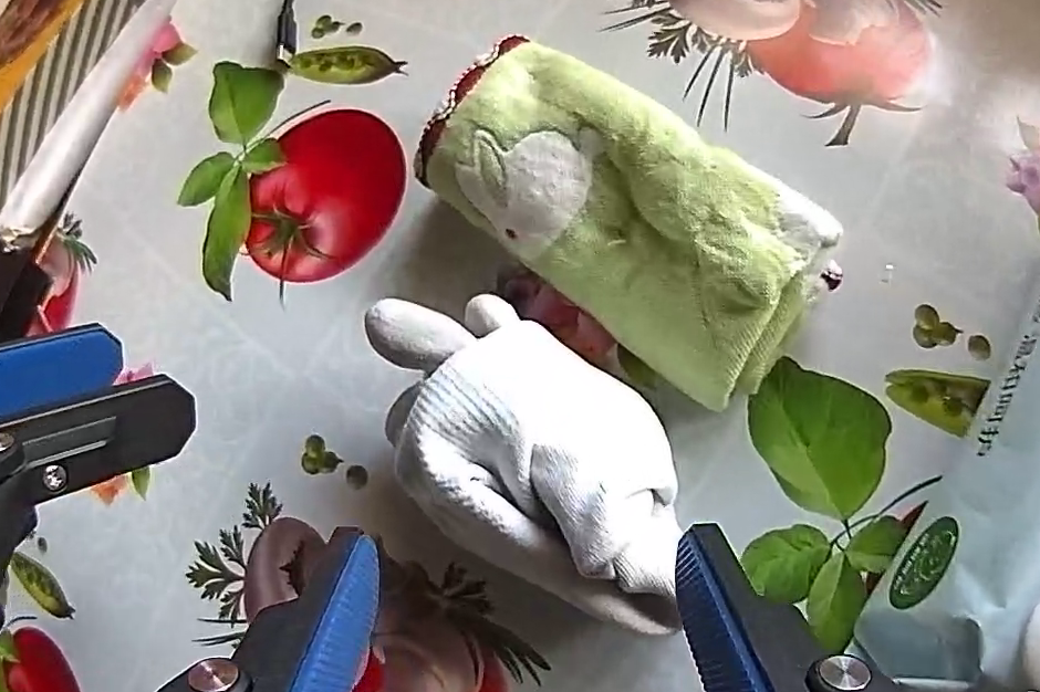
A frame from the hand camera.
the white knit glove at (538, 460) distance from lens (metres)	0.14
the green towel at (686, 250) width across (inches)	2
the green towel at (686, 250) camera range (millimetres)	154
